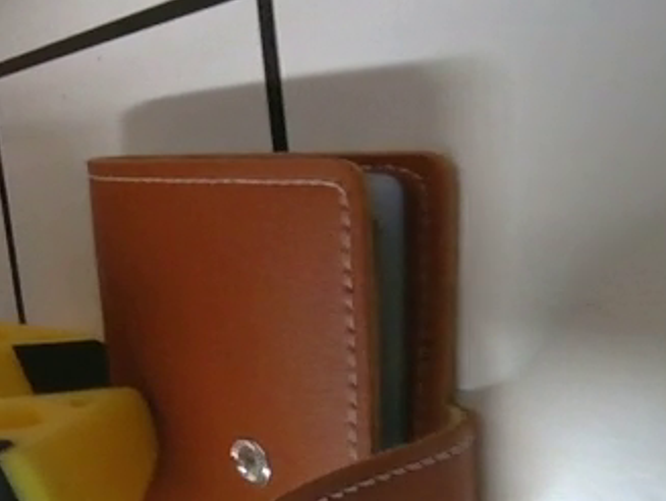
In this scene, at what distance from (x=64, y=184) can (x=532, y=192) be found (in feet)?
0.39

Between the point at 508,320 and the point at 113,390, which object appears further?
the point at 113,390

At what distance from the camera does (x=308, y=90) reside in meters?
0.14

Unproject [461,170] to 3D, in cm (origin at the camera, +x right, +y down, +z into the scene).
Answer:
(1.9, -1.2, 12.7)

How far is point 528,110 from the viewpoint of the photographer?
11.9 centimetres

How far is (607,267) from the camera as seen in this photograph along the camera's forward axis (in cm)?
11.6

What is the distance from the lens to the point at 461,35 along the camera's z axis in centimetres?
12.4

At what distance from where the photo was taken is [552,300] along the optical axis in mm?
121

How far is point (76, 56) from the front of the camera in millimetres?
181

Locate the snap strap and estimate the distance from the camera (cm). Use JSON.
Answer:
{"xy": [394, 479], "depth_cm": 11.2}

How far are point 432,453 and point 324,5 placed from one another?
0.246 feet

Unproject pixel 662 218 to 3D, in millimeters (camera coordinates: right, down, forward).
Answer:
(43, -4, 110)

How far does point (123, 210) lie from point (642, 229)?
0.09m

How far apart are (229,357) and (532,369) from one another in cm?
4.9

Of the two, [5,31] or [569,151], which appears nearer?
[569,151]

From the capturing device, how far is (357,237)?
0.11 meters

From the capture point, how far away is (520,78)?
0.392 ft

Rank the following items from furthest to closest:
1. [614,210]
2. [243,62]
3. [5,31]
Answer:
[5,31] > [243,62] > [614,210]
